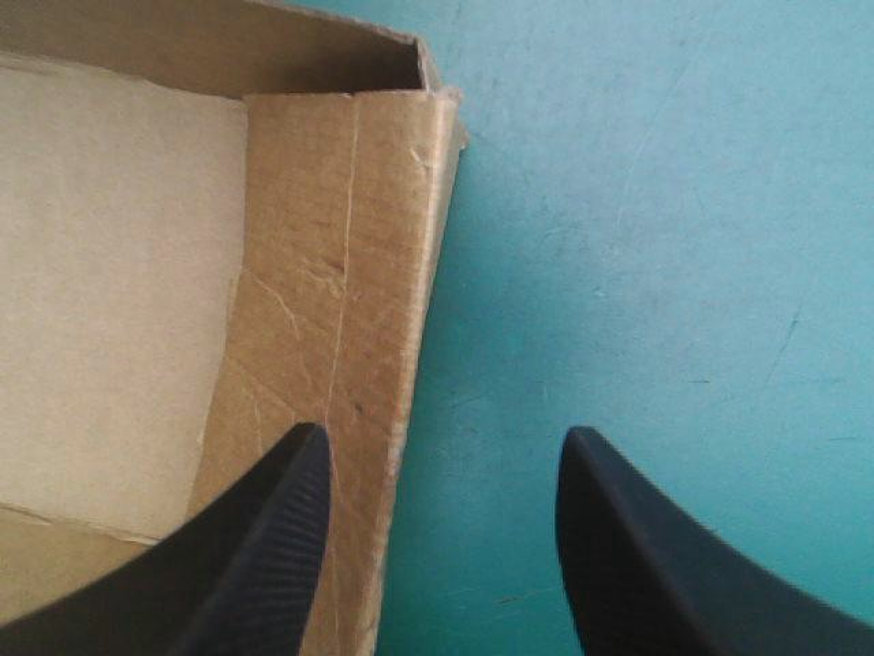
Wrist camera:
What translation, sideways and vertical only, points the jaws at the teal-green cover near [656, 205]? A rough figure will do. right by 8 cm, then up by 2 cm
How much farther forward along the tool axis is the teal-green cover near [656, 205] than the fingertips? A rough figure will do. 13 cm
